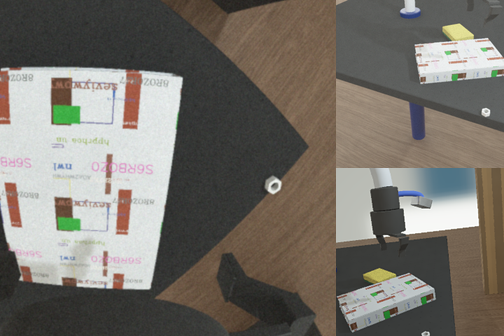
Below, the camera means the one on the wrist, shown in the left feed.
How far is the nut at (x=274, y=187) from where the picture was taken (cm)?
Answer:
Roughly 29.9 centimetres
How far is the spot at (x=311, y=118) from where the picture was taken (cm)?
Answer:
Roughly 119.9 centimetres
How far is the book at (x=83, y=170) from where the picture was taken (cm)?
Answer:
Roughly 22.3 centimetres
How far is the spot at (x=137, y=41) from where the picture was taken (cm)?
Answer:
Roughly 21.7 centimetres
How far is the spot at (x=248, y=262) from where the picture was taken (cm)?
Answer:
Roughly 152.0 centimetres
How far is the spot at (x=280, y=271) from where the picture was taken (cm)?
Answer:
Roughly 162.0 centimetres
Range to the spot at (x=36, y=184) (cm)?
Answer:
Roughly 22.1 centimetres
